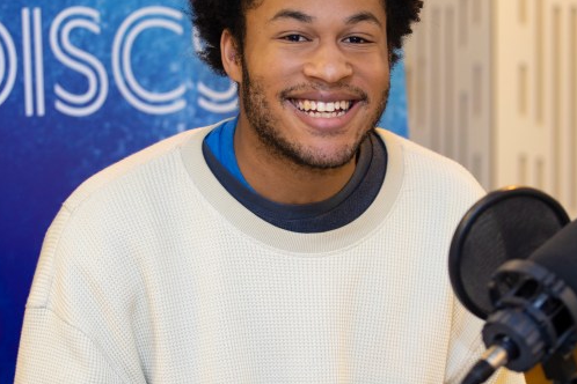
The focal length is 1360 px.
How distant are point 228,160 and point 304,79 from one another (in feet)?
0.53

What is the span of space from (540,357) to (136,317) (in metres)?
0.77

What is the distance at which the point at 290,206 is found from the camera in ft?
6.31

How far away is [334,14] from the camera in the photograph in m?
1.98

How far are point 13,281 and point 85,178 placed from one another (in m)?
0.24

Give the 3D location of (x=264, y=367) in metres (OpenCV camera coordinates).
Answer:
(-0.03, 0.24, 1.84)

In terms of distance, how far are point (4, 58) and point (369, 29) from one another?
2.63 feet

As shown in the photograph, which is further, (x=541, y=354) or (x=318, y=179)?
(x=318, y=179)

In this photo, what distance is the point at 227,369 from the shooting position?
1.82m

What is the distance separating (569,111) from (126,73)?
2.08 m

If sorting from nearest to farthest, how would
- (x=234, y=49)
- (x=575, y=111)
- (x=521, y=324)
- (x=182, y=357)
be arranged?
1. (x=521, y=324)
2. (x=182, y=357)
3. (x=234, y=49)
4. (x=575, y=111)

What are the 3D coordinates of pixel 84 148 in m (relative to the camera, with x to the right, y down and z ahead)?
(-0.39, -0.08, 2.57)

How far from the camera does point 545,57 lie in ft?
14.1

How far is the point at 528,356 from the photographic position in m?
1.19

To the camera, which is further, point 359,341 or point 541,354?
point 359,341

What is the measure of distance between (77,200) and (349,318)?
0.42 metres

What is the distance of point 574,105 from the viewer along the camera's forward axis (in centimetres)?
430

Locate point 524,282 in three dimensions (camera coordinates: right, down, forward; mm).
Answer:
(210, 81, 1213)

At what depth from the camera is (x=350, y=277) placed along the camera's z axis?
1.90 metres

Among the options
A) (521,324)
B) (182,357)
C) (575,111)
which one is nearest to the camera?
(521,324)

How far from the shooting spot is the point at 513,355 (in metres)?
1.20

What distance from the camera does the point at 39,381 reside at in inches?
70.1

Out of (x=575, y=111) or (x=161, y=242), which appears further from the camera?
(x=575, y=111)
